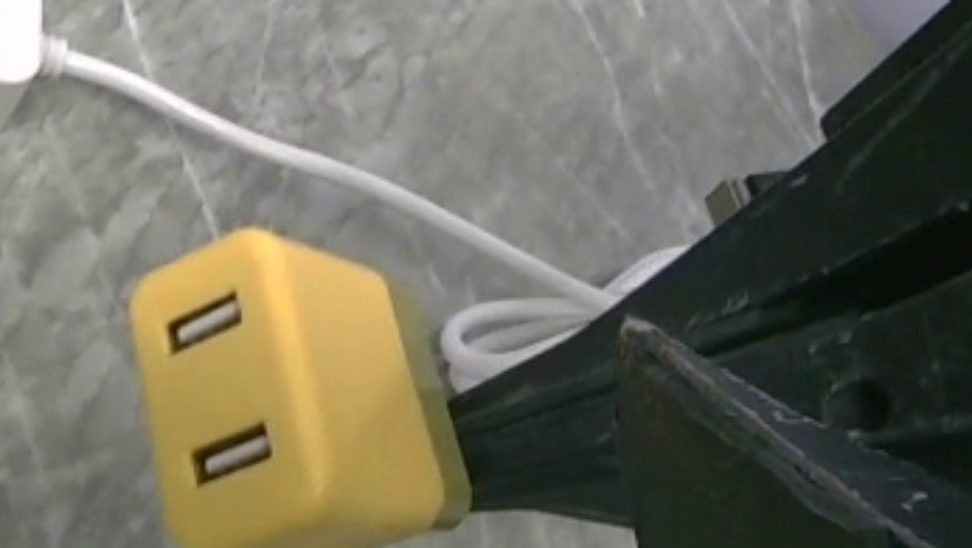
depth of the plug at (x=287, y=392) (inches): 5.3
